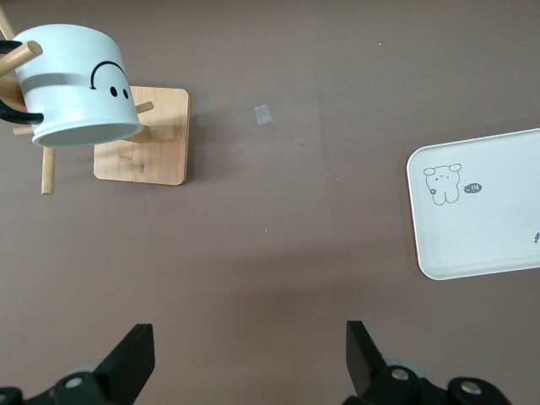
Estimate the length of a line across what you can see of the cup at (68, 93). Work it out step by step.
True size ≈ 10.4 cm
Edges: (65, 24), (72, 145)
Size in pixels = sqrt((72 - 65)^2 + (145 - 24)^2) = 121 px
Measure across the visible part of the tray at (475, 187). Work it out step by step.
True size ≈ 21.9 cm
Edges: (471, 139), (488, 272)
Size in pixels = sqrt((488 - 471)^2 + (272 - 139)^2) = 134 px
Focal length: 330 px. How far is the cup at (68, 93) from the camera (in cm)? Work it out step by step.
Depth = focal length * true size / size in pixels = 330 * 10.4 / 121 = 28.4 cm
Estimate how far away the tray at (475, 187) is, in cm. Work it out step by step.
Depth = focal length * true size / size in pixels = 330 * 21.9 / 134 = 53.9 cm
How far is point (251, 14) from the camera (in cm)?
53.3
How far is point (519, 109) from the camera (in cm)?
51.3
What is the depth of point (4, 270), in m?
0.597
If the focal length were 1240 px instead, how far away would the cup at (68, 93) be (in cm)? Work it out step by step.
Depth = focal length * true size / size in pixels = 1240 * 10.4 / 121 = 106.6 cm
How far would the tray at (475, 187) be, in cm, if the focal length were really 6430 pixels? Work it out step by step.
Depth = focal length * true size / size in pixels = 6430 * 21.9 / 134 = 1050.9 cm
